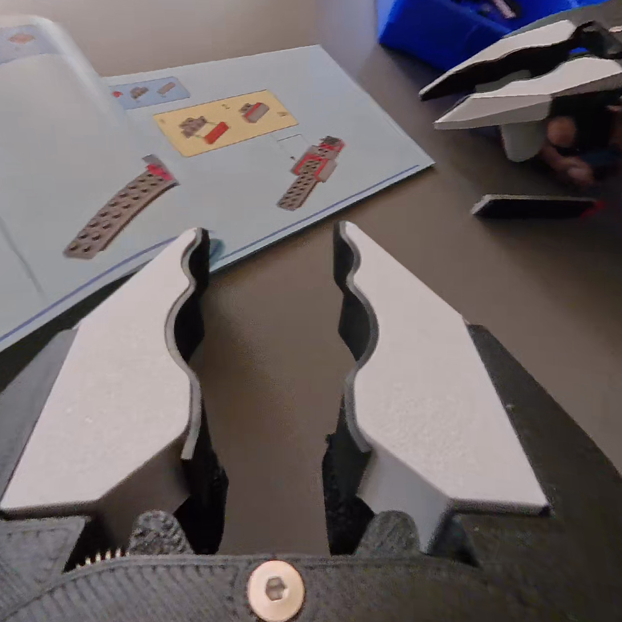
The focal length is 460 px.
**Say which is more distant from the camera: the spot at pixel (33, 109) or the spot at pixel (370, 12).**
The spot at pixel (370, 12).

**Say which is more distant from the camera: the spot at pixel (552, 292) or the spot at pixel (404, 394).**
The spot at pixel (552, 292).

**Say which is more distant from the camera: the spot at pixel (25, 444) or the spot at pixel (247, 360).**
The spot at pixel (247, 360).

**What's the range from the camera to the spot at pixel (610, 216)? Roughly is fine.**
About 15 inches.

